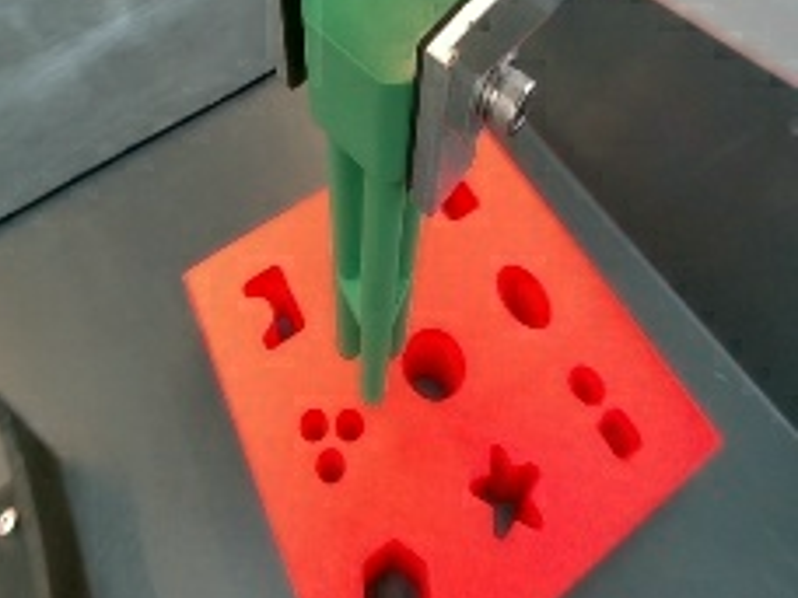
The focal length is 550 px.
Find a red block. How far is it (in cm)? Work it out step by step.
Location: (530, 424)
Opposite edges: (270, 517), (596, 276)
Size in the image = √((596 − 270)² + (517 − 276)²) = 405 px
True size ≈ 22.4 cm
Distance = focal length × true size ÷ size in the image = 550 × 22.4 ÷ 405 = 30.4 cm
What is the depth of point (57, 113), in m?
0.448
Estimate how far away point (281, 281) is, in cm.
35.5
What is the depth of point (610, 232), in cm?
41.7
